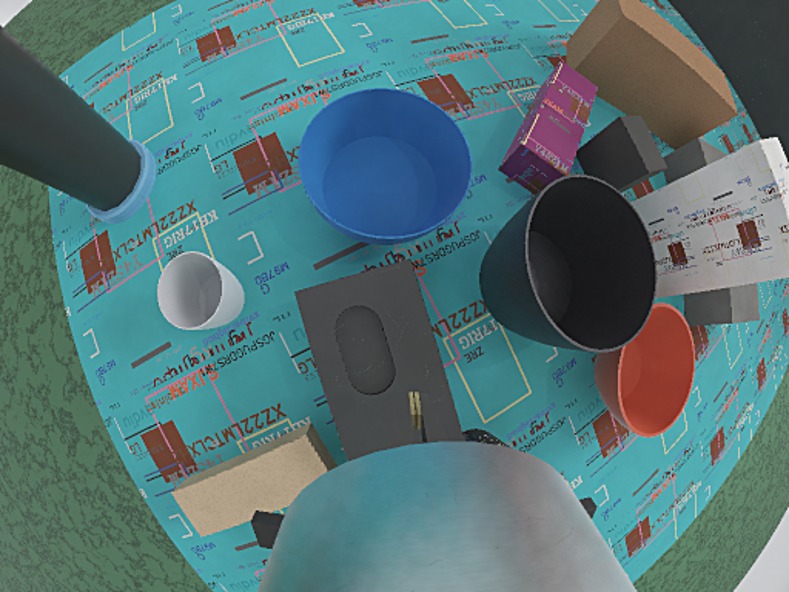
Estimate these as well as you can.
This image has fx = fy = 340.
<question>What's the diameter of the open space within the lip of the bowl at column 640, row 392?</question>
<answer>approximately 123mm</answer>
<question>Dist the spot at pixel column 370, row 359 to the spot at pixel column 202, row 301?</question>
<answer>approximately 162mm</answer>
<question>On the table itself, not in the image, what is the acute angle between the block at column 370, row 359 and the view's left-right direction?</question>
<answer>approximately 73°</answer>
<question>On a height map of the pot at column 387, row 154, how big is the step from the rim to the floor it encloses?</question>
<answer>approximately 57mm</answer>
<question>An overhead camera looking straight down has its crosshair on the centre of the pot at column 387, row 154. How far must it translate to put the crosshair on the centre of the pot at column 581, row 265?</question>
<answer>approximately 165mm</answer>
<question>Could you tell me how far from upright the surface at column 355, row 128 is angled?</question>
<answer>approximately 21°</answer>
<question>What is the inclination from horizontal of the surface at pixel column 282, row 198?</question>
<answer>approximately 0°</answer>
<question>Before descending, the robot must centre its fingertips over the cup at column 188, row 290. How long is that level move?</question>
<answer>approximately 160mm</answer>
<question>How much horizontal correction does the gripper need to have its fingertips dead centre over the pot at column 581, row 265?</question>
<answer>approximately 155mm</answer>
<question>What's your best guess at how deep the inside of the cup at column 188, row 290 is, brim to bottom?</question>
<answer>approximately 63mm</answer>
